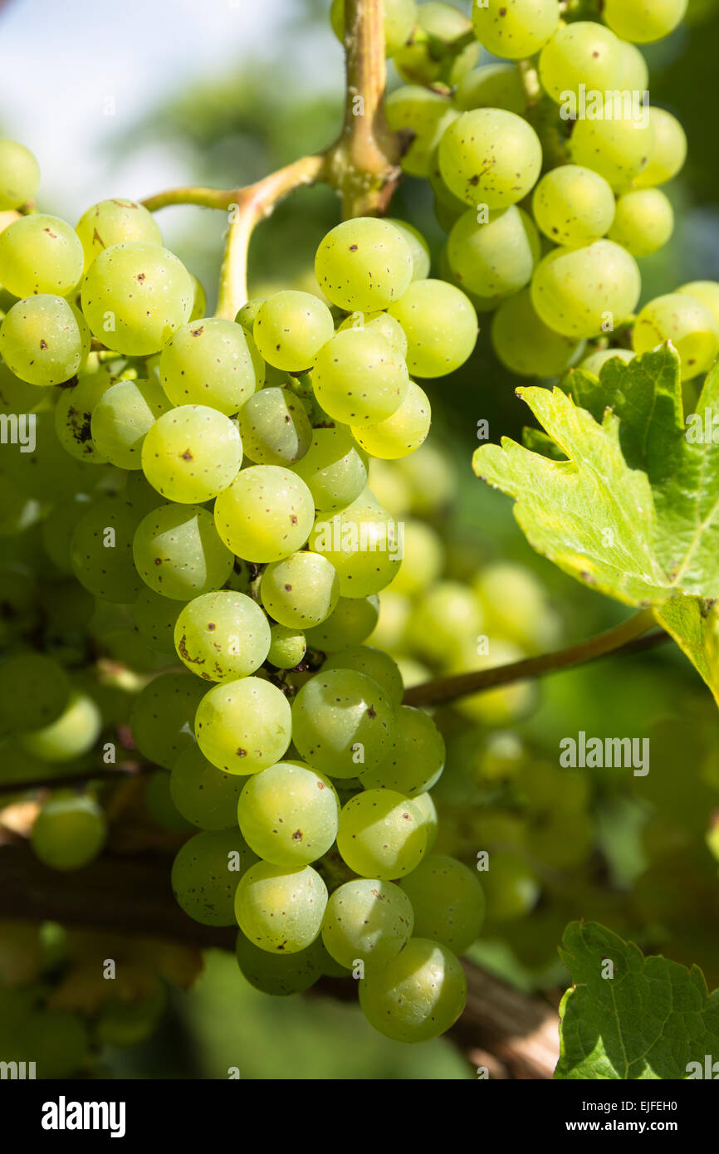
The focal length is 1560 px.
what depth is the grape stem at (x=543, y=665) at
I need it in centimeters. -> approx. 23.3cm
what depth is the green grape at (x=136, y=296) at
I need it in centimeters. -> approx. 20.1cm
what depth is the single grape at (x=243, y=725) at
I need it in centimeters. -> approx. 19.3cm
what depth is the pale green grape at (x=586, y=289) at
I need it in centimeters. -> approx. 22.4cm
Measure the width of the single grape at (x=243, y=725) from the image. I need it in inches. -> approx. 0.5in
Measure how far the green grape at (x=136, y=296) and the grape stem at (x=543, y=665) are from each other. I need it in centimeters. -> approx. 8.1cm
